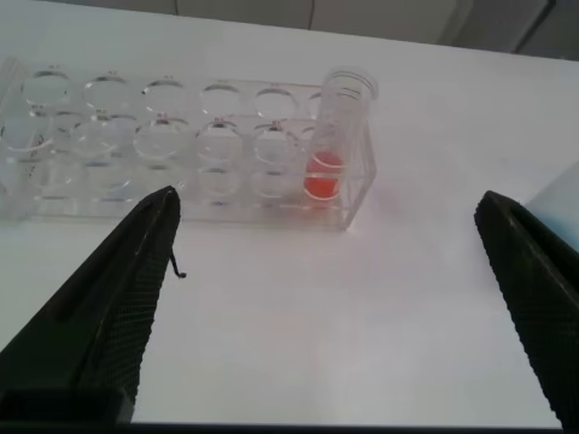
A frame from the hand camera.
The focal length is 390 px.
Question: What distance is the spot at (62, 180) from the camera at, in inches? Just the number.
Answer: 10.2

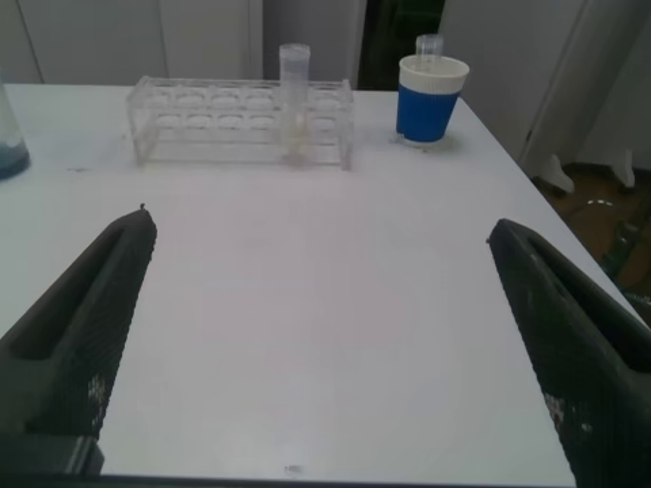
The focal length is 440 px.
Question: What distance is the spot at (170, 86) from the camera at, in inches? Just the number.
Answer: 19.6

